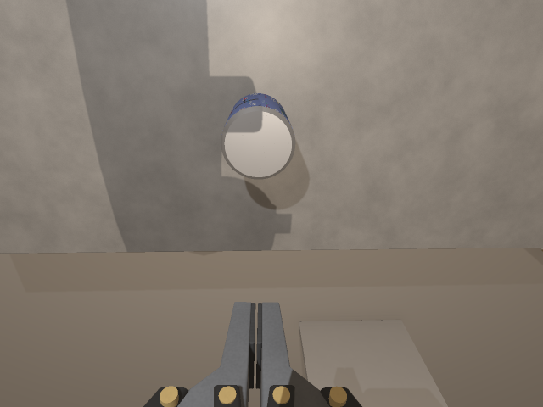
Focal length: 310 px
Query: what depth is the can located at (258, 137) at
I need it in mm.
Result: 299 mm.
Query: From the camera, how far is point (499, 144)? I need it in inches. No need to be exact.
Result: 17 in.
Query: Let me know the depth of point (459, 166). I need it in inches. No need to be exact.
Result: 17 in.
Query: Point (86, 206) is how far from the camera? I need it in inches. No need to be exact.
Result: 17 in.
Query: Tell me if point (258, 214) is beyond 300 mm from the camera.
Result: Yes.
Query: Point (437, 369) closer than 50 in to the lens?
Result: No.
